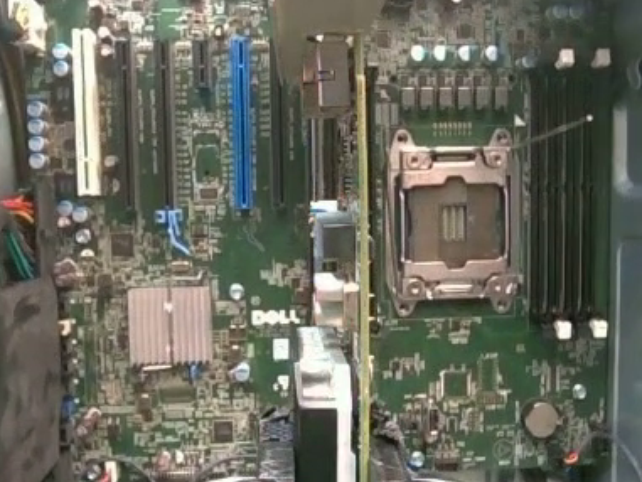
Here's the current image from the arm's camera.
Prompt: Checking: how far is the motherboard at column 177, row 214 from my camera right now? (in metres) Tell me briefly.
Response: 0.352 meters, roughly.

Prompt: For this image, is the camera closer to the gpu at column 329, row 415 or not, when compared with the CPU socket at column 450, row 221? True or false?
Response: True.

Prompt: How far into the scene is point column 614, row 270, counting from the camera? (in metres) Tell me briefly.
Response: Around 0.378 meters.

Prompt: Is the camera closer to point column 37, row 24 than to point column 501, row 442? True or false?
Response: True.

Prompt: Point column 467, row 241 — depth? (in metres) Tell me briefly.
Response: It's roughly 0.373 meters from the lens.

